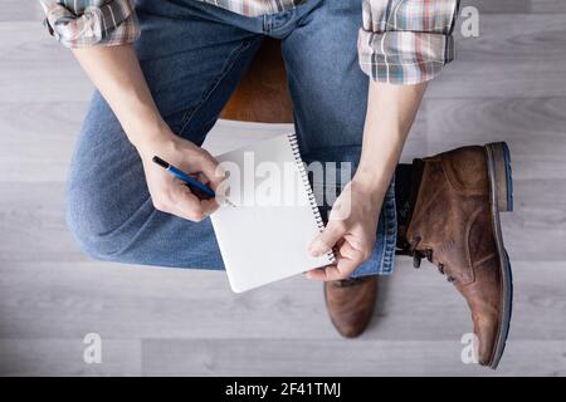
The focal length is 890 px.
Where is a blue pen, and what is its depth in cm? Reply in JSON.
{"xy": [185, 177], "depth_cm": 109.2}
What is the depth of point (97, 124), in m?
1.159
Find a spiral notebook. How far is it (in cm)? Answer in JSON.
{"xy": [267, 215], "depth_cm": 113.9}
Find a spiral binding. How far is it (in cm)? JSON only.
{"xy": [308, 187], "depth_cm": 113.8}
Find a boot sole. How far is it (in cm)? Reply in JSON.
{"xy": [501, 205], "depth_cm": 125.1}
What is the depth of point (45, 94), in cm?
153.2
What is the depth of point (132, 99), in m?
1.097
